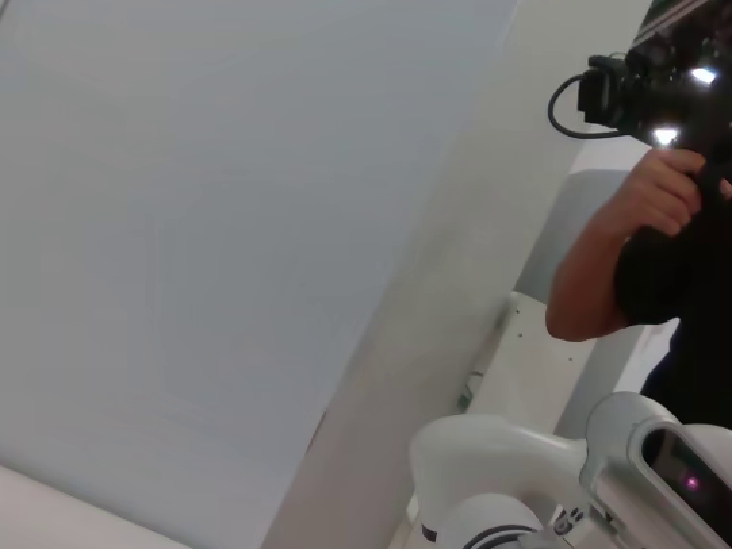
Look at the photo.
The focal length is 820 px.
Q1. Camera distance of the spot at pixel (440, 331)? Measure in metres. Answer in JSON.
A1. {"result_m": 1.360}

Q2. Find the distance between the spot at pixel (179, 57) and the spot at pixel (440, 331). Measure in metres. Answer in JSON.
A2. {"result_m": 0.788}

Q3. From where this photo was taken, how far away is the spot at pixel (402, 162)? Measure in metres. Answer in JSON.
A3. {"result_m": 0.694}

Q4. Tell which is farther away: the spot at pixel (455, 308) or the spot at pixel (177, 538). Answer in JSON.
A4. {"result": "spot at pixel (455, 308)"}

Q5. Is distance camera to the spot at pixel (403, 246) smaller than 1 m? Answer in JSON.
A5. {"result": true}

Q6. Is it more than 0.4 m from the camera to the spot at pixel (179, 57)? Answer in JSON.
A6. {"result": true}

